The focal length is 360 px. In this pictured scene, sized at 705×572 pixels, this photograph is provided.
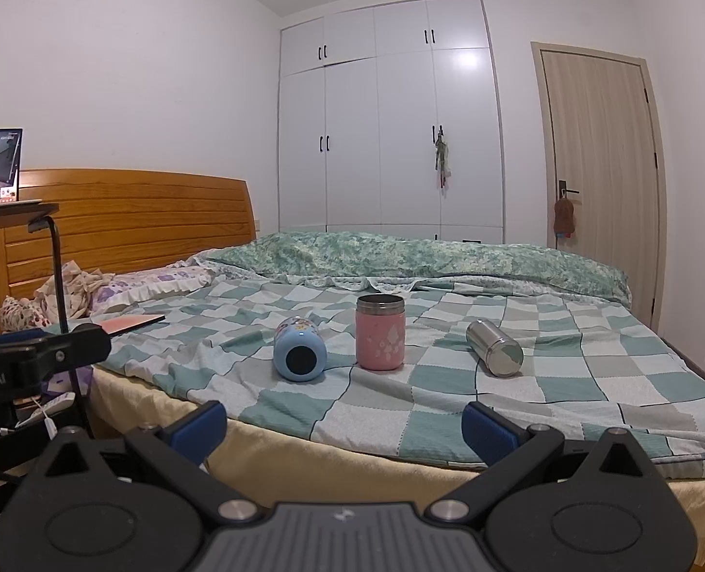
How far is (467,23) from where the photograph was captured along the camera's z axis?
2.011 metres

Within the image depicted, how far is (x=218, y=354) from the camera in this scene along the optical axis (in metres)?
0.584

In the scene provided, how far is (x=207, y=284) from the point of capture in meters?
1.373

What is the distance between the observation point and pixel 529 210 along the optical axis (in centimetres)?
207.7

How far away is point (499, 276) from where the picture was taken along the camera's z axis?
1.131 m

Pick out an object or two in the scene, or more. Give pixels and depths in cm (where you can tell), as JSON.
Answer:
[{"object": "checked bedspread", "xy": [442, 381]}, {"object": "green quilt", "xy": [418, 258], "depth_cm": 130.3}, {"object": "pink cup", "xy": [380, 333], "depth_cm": 54.6}, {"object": "blue cartoon-print cup", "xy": [300, 351], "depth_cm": 50.5}, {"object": "stainless steel cup", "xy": [494, 347], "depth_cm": 52.3}]

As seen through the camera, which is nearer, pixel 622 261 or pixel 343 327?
pixel 343 327

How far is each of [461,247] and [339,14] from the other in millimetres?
2419

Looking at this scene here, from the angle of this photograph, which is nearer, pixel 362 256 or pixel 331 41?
pixel 362 256

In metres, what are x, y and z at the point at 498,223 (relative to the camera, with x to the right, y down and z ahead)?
(0.936, -0.415, 2.172)

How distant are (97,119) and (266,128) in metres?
1.459

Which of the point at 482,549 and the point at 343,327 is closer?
the point at 482,549

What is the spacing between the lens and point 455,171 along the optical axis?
7.344 ft

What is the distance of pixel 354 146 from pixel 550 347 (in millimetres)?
2226

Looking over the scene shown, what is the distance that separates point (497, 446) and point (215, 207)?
2211 mm

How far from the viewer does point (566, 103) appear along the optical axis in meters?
1.856

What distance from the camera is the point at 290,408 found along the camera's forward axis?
403 mm

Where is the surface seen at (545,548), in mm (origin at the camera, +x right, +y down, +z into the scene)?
(31, 40, 39)
